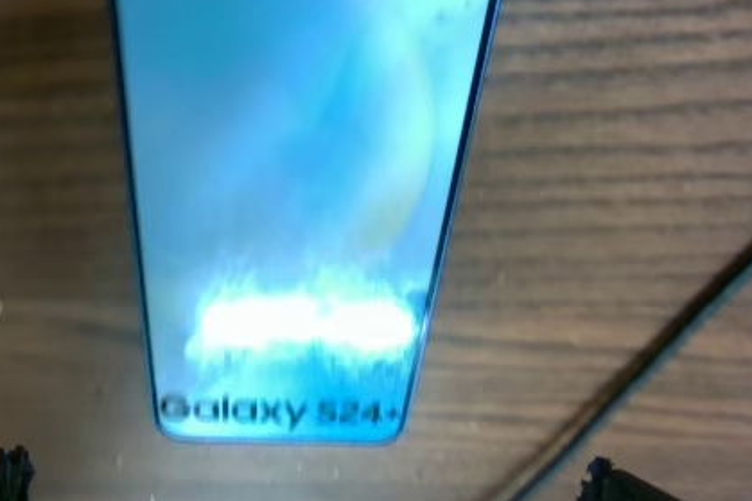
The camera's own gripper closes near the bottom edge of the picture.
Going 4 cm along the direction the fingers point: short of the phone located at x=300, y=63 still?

Yes.

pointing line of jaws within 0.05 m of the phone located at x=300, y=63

No.

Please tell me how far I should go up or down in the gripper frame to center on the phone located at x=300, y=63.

Up 6.1 cm.

